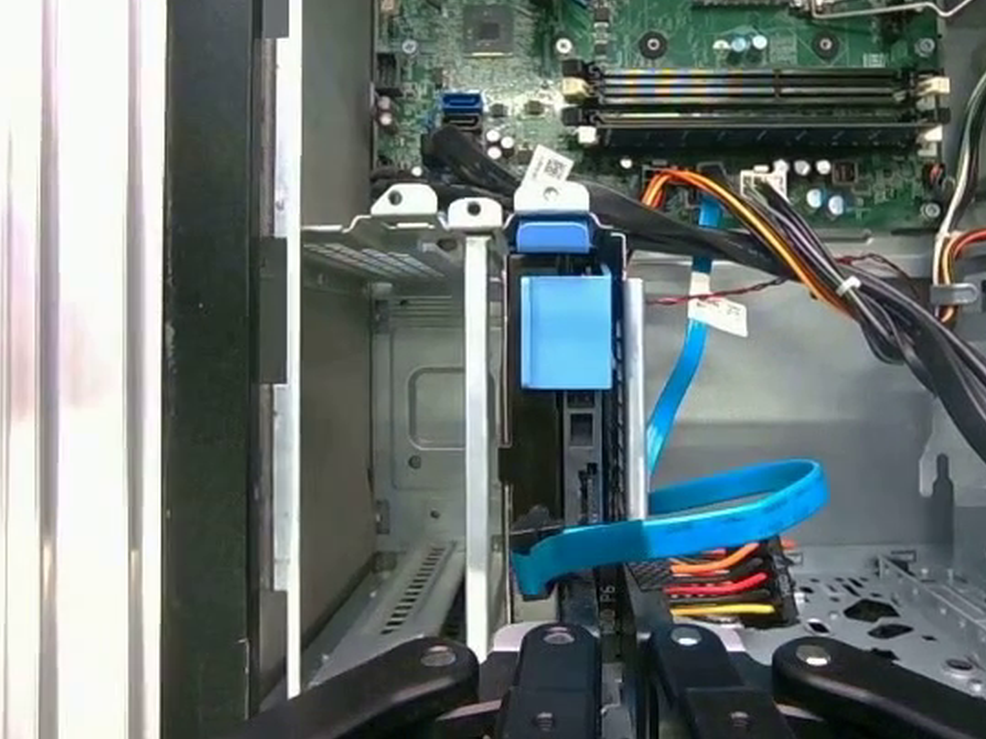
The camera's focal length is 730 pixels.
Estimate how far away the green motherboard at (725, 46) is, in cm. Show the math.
True size ≈ 24.3 cm
Edge pixels: (377, 46), (939, 46)
Size in the image = 939 - 377 = 562 px
Depth = focal length * true size / size in the image = 730 * 24.3 / 562 = 31.6 cm
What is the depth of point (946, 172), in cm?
31.4
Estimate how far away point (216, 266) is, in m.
0.151
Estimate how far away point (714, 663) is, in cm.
10.3
